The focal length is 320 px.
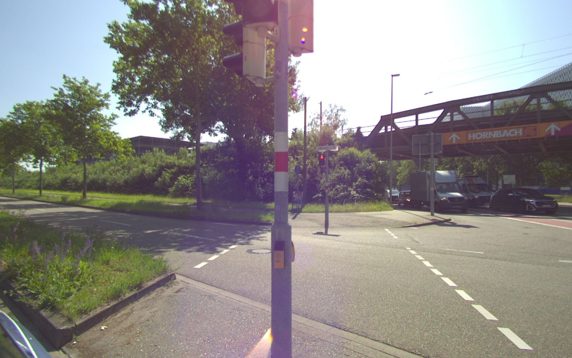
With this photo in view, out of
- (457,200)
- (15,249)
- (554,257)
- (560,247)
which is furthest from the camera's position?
(457,200)

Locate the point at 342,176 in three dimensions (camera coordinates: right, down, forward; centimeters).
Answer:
(467, -20, 2680)

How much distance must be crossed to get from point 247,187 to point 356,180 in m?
10.1

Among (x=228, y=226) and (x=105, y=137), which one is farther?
(x=105, y=137)

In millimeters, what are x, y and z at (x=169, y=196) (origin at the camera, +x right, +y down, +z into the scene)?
(-14615, 2091, 39910)

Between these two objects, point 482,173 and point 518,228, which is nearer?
point 518,228

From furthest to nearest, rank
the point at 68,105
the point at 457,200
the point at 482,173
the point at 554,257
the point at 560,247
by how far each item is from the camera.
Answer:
the point at 482,173 → the point at 68,105 → the point at 457,200 → the point at 560,247 → the point at 554,257

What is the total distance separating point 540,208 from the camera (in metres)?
20.0

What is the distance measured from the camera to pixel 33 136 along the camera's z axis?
37.8 metres

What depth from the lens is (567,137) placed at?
22563 mm

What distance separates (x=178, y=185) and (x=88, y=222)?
26428 mm

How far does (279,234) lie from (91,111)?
2634 cm

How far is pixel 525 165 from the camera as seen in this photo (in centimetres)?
5620

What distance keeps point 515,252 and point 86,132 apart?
101ft

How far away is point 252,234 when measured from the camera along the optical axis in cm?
1181

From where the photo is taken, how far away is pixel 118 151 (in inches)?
1171

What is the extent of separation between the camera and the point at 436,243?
10635mm

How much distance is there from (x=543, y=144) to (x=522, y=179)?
33846mm

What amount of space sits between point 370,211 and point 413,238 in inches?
336

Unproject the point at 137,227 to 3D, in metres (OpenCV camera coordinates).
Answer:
(-6.22, 1.99, 13.32)

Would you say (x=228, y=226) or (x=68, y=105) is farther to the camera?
(x=68, y=105)

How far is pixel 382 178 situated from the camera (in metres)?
27.6

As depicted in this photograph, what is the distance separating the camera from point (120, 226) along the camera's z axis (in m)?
14.0
